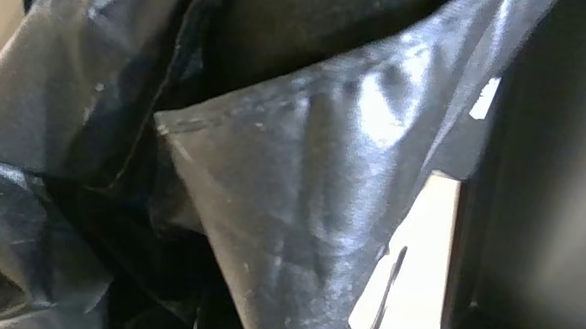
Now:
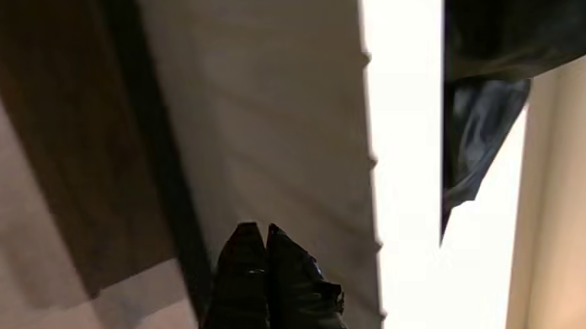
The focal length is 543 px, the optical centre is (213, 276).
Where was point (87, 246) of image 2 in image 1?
out of view
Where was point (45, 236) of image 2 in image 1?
out of view
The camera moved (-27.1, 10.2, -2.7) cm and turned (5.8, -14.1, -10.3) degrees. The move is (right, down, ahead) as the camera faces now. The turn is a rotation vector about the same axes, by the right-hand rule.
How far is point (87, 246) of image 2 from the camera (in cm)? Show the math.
In image 1: out of view, so can't triangulate
Estimated depth ≈ 55.3 cm
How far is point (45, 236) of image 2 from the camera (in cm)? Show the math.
In image 1: out of view, so can't triangulate
Estimated depth ≈ 53.0 cm
